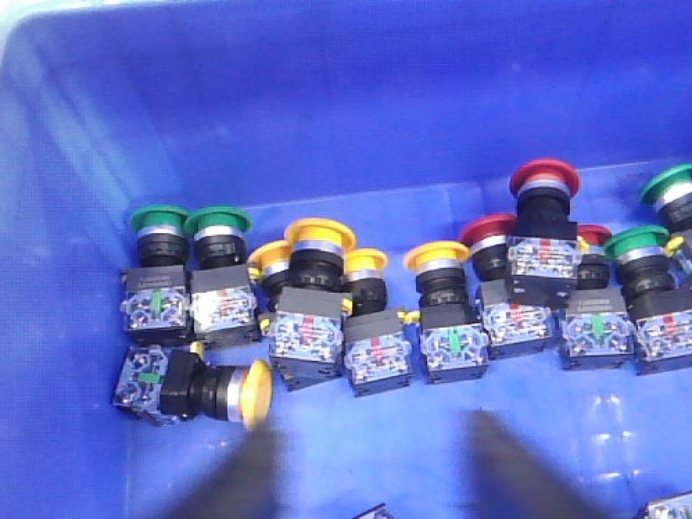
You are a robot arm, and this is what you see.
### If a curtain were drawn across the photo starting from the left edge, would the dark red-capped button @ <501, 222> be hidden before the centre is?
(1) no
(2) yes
(1) no

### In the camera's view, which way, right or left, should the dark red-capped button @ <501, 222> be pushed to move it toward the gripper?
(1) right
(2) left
(2) left

